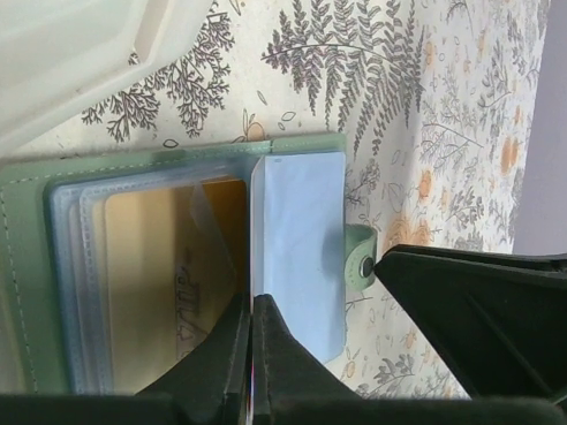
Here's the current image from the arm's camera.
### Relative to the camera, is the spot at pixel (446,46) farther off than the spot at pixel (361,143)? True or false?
true

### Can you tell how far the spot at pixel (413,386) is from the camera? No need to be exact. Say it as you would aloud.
three hundred fifty-nine millimetres

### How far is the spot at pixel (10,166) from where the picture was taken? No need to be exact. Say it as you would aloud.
one hundred eight millimetres

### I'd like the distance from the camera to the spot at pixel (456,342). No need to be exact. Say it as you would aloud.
two hundred two millimetres

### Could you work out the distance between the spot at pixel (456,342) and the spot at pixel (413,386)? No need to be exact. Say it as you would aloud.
one hundred seventy-five millimetres

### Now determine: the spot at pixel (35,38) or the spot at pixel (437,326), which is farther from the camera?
the spot at pixel (437,326)

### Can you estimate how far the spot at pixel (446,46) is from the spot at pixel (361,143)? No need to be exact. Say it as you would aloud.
one hundred thirty-three millimetres

